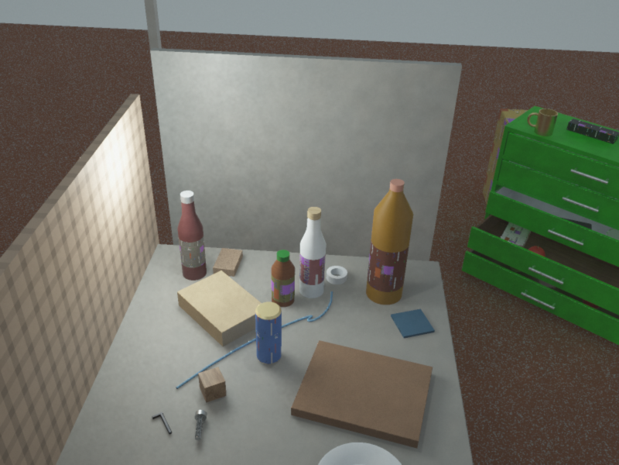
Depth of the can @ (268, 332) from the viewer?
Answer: The camera is 1.3 metres from the can @ (268, 332).
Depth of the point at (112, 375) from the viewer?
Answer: The camera is 1.3 metres from the point at (112, 375).
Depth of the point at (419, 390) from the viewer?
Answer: The camera is 1.2 metres from the point at (419, 390).
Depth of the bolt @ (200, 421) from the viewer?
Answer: The camera is 1.2 metres from the bolt @ (200, 421).
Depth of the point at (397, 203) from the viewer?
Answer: The camera is 1.4 metres from the point at (397, 203).
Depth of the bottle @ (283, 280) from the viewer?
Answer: The camera is 1.4 metres from the bottle @ (283, 280).
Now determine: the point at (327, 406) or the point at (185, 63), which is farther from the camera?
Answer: The more distant is the point at (185, 63).
